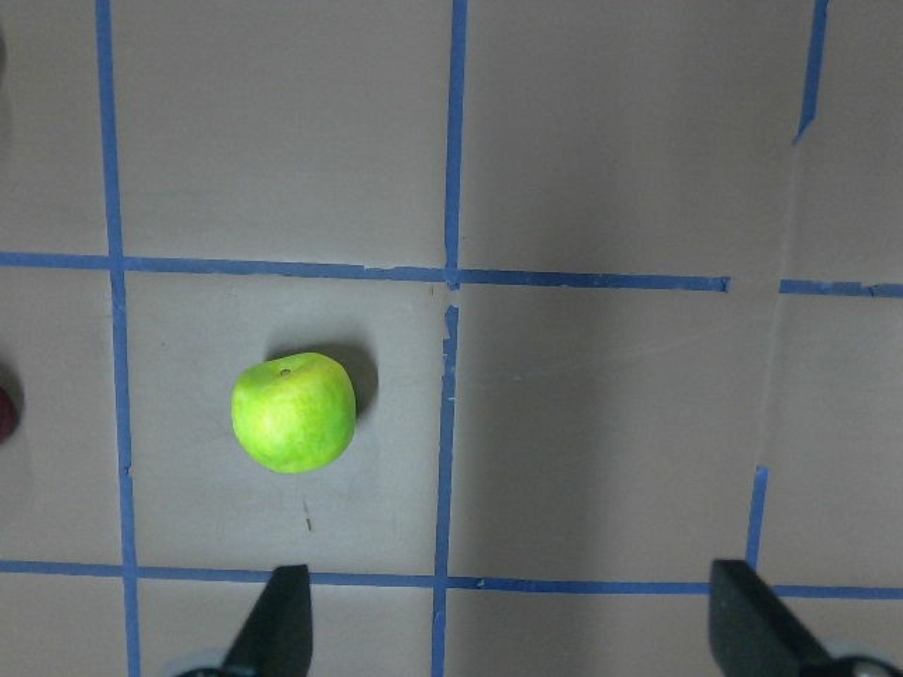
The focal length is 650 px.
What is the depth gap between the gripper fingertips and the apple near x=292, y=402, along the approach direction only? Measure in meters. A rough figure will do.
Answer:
0.25
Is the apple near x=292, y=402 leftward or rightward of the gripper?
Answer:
left
